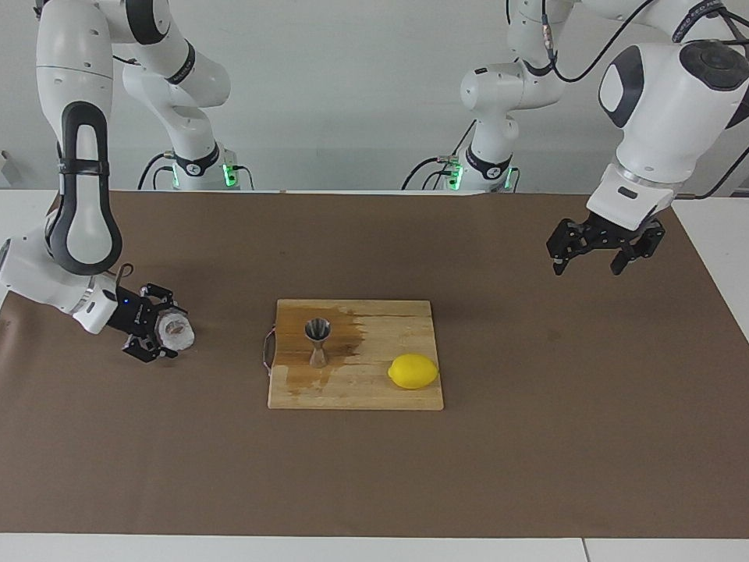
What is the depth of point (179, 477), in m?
0.83
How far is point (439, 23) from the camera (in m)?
1.53
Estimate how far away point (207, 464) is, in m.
0.84
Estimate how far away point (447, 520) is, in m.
0.79
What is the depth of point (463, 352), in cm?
97.9
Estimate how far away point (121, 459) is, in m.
0.84
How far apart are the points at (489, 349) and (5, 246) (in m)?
0.89
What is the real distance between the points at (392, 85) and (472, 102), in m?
0.63
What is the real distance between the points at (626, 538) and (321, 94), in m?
1.53
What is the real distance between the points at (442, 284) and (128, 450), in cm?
71.6
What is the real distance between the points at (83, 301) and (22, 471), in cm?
31.7
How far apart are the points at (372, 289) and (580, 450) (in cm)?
50.5
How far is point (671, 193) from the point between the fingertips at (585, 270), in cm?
20.3
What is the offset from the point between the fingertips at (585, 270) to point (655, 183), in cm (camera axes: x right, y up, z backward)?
-1.7, 9.8, 19.2
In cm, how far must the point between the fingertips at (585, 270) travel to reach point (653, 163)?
23.7
